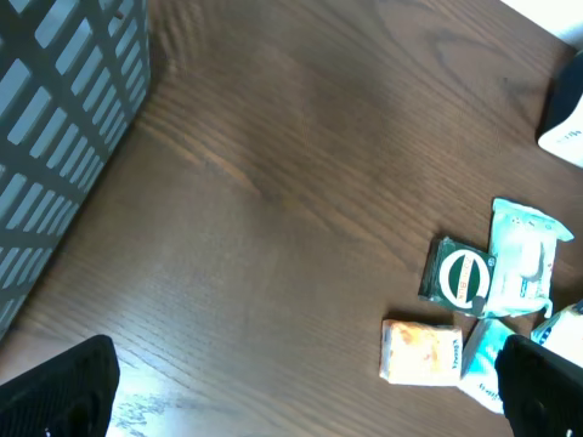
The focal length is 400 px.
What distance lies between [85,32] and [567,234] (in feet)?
1.505

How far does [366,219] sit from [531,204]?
0.200 m

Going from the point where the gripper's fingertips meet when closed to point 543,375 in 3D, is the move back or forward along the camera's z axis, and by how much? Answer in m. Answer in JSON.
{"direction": "back", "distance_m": 0.022}

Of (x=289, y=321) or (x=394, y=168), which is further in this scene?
(x=394, y=168)

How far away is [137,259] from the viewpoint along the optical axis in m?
0.344

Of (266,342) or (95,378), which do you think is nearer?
(95,378)

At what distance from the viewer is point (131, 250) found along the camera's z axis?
1.127 ft

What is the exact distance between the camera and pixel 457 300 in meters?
0.371

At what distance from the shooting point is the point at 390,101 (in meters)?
0.414

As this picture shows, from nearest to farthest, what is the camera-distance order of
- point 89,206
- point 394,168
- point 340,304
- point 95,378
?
point 95,378 → point 89,206 → point 340,304 → point 394,168

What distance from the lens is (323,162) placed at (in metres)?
0.390

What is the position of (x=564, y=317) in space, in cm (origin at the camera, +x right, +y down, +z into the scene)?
(27.8, 10.1, 38.9)

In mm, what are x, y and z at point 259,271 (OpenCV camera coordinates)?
(-29, 48, 362)

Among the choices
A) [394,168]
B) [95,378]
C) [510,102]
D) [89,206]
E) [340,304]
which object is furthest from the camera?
[510,102]

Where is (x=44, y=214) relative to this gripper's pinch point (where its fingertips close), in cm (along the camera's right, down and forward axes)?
(-16.4, -3.7, 16.7)

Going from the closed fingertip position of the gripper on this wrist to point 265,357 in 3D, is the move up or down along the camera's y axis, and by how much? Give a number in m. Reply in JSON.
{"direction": "down", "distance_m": 0.090}

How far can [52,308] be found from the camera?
12.80 inches

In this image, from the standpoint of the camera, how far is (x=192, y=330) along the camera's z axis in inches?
13.54

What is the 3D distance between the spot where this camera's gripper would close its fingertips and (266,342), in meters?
0.272

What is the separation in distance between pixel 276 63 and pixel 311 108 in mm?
57

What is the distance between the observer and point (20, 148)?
192mm

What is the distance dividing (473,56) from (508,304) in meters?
0.278

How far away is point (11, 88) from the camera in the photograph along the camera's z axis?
0.163m

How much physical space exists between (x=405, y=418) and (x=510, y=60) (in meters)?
0.415

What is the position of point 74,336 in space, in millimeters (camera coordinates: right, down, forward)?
(-177, 97, 326)

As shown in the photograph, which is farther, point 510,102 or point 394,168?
point 510,102

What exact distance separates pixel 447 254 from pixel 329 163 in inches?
5.70
